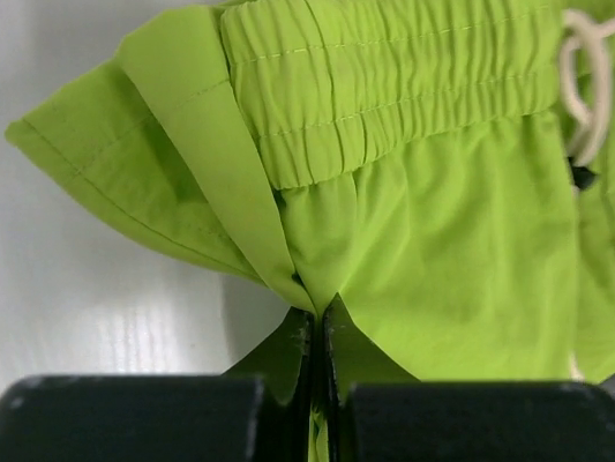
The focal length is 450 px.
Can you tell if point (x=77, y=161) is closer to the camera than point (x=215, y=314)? yes
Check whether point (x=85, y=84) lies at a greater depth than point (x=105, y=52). no
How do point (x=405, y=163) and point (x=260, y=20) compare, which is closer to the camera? point (x=260, y=20)
